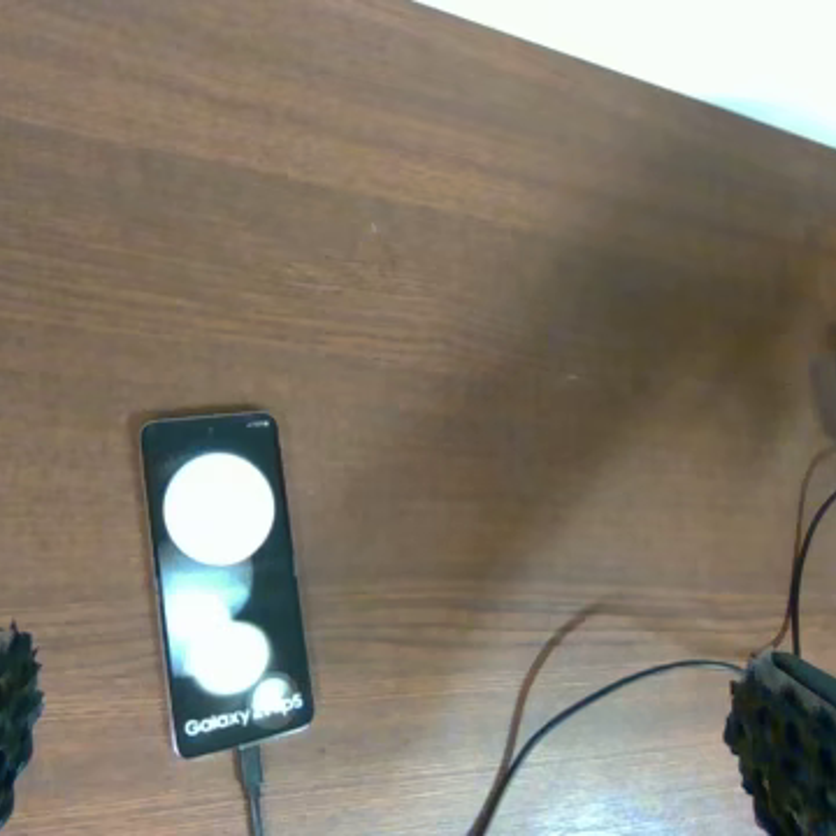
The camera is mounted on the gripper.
What gripper opening do I need for the phone at x=210, y=453?
Options: 6.9 cm | 2.2 cm | 12.2 cm | 3.9 cm
6.9 cm

How long is it, the phone at x=210, y=453?
Options: 5.1 cm | 9.2 cm | 16.6 cm
16.6 cm

How far away from the viewer does the phone at x=210, y=453 sit?
Options: 39.0 cm | 24.4 cm
39.0 cm

